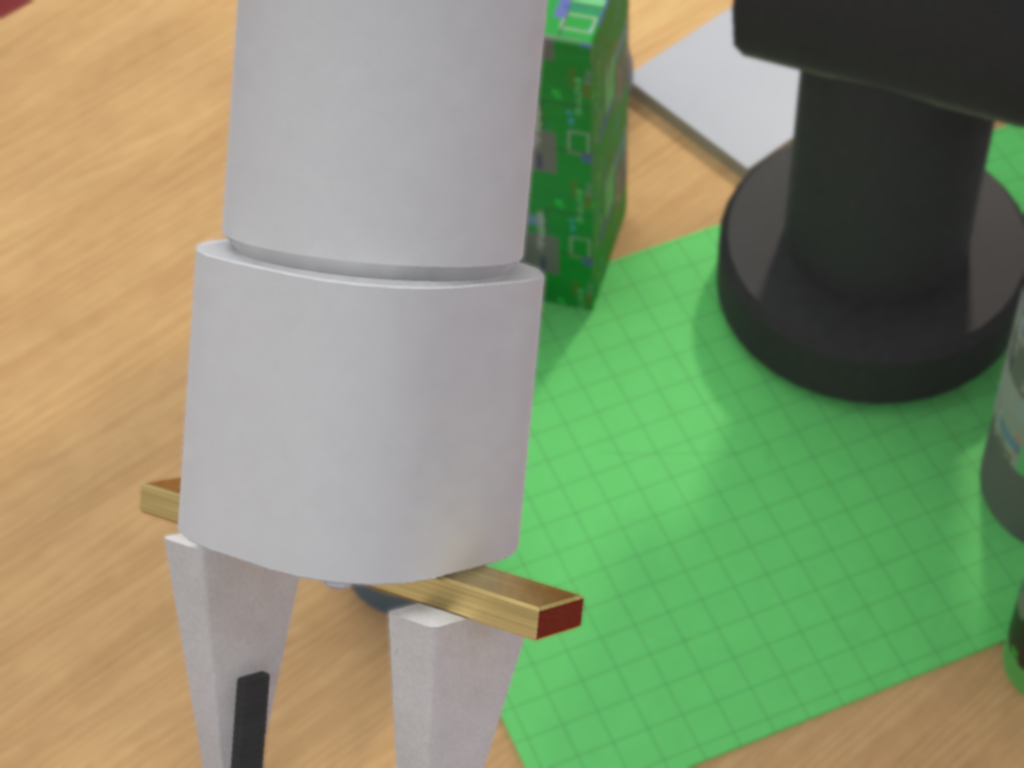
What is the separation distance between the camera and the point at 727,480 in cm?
89.0

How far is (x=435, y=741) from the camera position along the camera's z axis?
14.62 inches

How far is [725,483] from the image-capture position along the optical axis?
889mm

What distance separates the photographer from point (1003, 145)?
3.289ft

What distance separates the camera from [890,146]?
824 mm

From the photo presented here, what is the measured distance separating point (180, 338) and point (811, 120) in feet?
0.99

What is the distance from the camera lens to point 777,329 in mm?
898

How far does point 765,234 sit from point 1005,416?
5.84 inches

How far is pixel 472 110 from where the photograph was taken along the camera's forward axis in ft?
1.16

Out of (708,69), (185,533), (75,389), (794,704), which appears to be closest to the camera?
(185,533)

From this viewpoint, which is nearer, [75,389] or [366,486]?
[366,486]

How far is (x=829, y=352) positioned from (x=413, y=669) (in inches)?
21.54

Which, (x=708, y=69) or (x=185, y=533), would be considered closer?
(x=185, y=533)

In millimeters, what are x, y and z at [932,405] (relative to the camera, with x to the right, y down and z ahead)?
(181, 9, 910)

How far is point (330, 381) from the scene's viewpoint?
1.161 ft

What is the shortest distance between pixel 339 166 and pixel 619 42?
543 millimetres

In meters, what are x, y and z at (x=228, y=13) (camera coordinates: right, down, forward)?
(-0.145, -0.190, 1.080)

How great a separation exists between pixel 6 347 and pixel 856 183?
38.5 cm

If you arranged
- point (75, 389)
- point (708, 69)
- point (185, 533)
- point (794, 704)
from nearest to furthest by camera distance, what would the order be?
point (185, 533), point (794, 704), point (75, 389), point (708, 69)

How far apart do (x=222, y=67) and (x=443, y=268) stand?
0.72 meters

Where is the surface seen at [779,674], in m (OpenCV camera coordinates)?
(0.105, 0.115, 0.832)

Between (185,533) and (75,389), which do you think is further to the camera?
(75,389)

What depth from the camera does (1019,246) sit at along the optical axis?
36.12 inches
